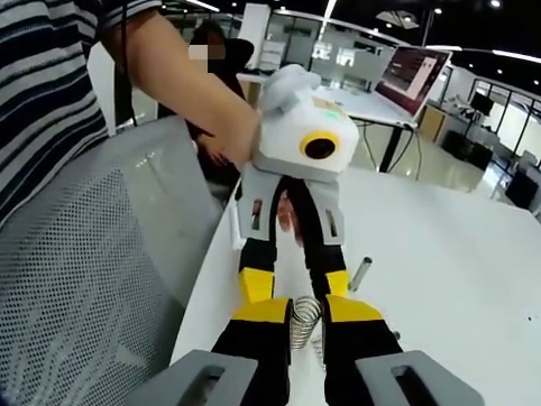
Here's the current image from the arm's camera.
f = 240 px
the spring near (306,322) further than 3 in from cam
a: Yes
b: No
a: Yes

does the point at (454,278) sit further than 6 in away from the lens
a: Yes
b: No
a: Yes

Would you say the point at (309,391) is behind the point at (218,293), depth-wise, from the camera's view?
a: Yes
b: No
b: No

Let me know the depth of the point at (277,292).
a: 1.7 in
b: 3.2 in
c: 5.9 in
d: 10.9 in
d: 10.9 in

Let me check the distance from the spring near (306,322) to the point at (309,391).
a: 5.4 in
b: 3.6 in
a: 5.4 in

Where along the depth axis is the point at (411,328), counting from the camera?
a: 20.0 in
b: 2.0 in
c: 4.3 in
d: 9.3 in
d: 9.3 in

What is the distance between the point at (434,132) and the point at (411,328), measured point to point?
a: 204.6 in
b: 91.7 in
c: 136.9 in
a: 204.6 in

